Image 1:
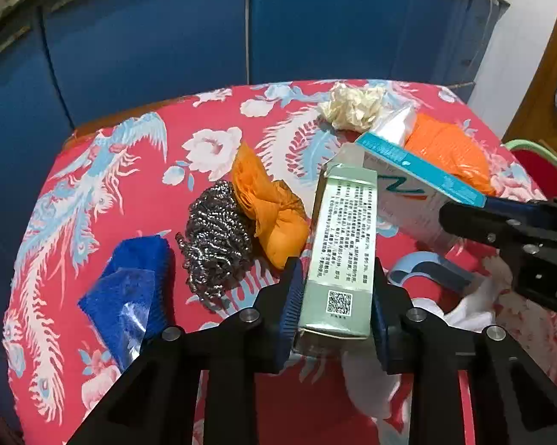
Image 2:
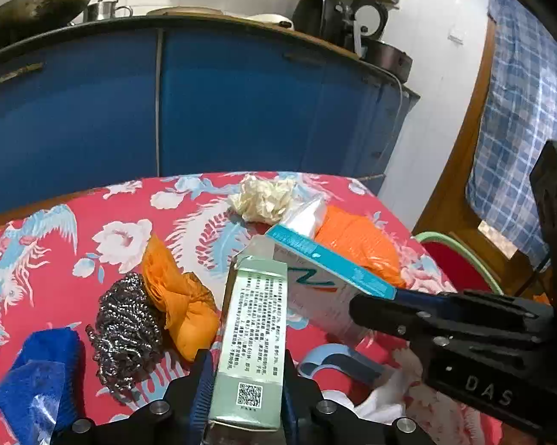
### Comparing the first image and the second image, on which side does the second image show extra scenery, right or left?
right

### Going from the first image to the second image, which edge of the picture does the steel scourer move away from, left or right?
right

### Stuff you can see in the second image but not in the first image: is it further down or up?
up

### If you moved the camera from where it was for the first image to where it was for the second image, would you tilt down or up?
up

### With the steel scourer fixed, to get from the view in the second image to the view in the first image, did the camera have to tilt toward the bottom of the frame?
yes

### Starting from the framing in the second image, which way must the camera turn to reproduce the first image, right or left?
left

